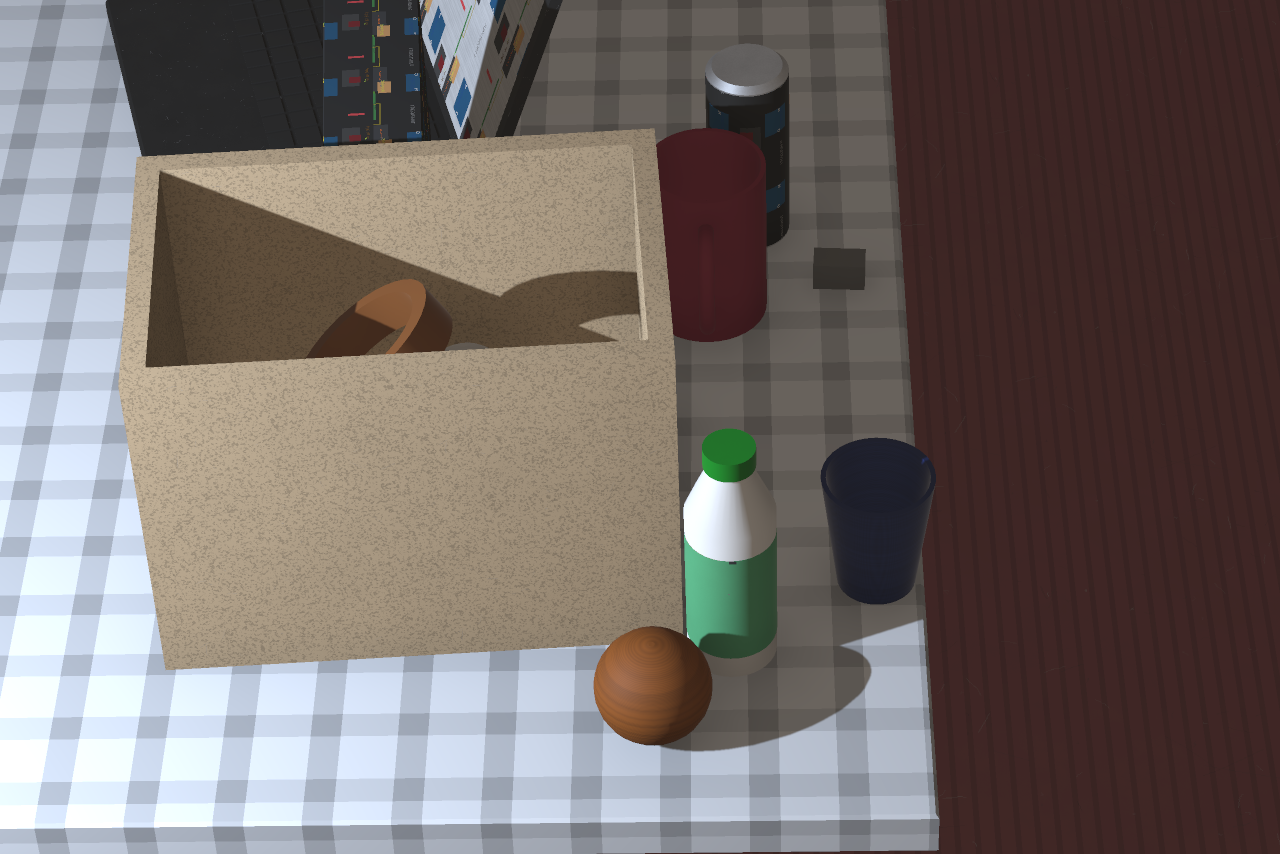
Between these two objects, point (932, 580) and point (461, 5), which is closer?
point (461, 5)

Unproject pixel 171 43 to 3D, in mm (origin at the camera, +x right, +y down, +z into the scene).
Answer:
(-326, -267, 2542)

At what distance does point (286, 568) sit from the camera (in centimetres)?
206.0

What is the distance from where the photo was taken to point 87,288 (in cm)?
236.7

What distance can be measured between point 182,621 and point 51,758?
0.107 m

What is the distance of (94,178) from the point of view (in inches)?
96.53

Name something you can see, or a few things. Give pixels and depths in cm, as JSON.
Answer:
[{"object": "block", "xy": [839, 268], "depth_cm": 233.3}, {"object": "mug", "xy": [714, 232], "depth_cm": 225.0}]

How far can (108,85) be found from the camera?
8.295 feet

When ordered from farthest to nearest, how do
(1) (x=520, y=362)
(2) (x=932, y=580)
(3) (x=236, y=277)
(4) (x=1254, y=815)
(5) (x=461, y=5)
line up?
(2) (x=932, y=580) → (4) (x=1254, y=815) → (5) (x=461, y=5) → (3) (x=236, y=277) → (1) (x=520, y=362)

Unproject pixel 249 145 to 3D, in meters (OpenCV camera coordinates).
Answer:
(-0.263, -0.189, 2.454)

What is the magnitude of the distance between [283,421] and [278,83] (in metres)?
0.572

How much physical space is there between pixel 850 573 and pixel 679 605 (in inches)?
4.08

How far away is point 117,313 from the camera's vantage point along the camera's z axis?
2.347 metres

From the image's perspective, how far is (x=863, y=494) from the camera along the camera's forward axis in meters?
2.139

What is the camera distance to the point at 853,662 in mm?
2099

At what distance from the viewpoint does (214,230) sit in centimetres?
213.2

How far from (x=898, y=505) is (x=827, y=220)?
0.316 meters

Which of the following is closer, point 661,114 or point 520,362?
point 520,362
